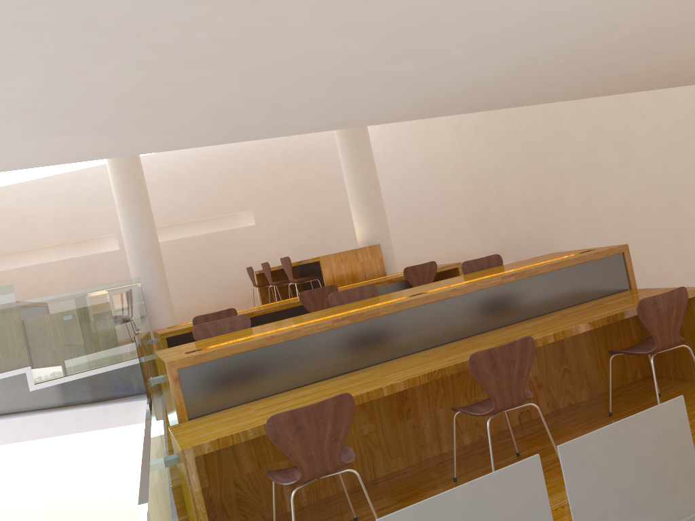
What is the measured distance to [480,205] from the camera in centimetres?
806

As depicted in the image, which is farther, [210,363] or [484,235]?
[484,235]

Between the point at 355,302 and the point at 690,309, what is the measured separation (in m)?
2.12

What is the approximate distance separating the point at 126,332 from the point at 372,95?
530 cm

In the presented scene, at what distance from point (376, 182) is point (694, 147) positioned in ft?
11.6

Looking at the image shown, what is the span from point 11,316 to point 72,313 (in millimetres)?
505

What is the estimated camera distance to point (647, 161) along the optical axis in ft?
18.3

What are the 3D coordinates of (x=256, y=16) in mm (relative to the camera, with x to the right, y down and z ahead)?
(-106, -282, 697)

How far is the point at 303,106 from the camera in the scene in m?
1.14

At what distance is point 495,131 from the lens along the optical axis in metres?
7.47

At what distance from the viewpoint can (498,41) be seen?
990 millimetres

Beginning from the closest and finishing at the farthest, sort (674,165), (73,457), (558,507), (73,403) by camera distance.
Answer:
(558,507)
(674,165)
(73,403)
(73,457)

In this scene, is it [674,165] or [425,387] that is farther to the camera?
[674,165]

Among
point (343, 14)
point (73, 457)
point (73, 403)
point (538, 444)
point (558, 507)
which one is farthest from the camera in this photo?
point (73, 457)

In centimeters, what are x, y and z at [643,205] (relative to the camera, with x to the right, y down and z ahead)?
(281, -53, 572)

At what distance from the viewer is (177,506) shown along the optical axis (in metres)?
2.98

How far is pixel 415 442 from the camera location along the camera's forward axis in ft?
11.3

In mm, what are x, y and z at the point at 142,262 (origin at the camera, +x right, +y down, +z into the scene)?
(-2621, 30, 7682)

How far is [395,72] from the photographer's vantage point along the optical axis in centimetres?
104

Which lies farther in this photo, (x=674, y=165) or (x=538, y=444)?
(x=674, y=165)

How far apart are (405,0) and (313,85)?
12.0 inches

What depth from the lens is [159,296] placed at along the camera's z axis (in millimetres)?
7727

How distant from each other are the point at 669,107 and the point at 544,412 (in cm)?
315
